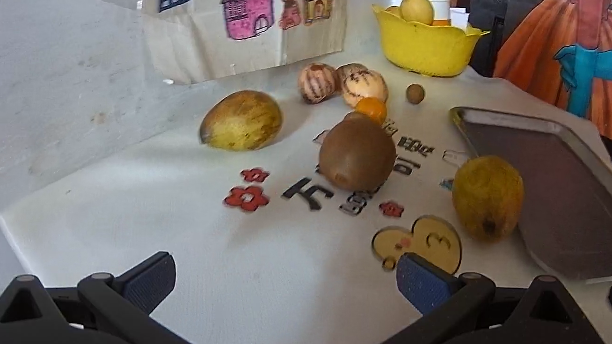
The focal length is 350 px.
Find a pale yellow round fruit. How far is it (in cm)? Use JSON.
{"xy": [417, 9], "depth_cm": 46.6}
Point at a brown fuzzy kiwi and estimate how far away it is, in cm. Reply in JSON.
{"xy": [358, 153], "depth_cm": 24.0}
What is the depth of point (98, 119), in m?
0.265
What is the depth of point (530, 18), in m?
0.661
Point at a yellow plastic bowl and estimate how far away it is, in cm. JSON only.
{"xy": [426, 48], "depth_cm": 50.5}
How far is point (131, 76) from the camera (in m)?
0.278
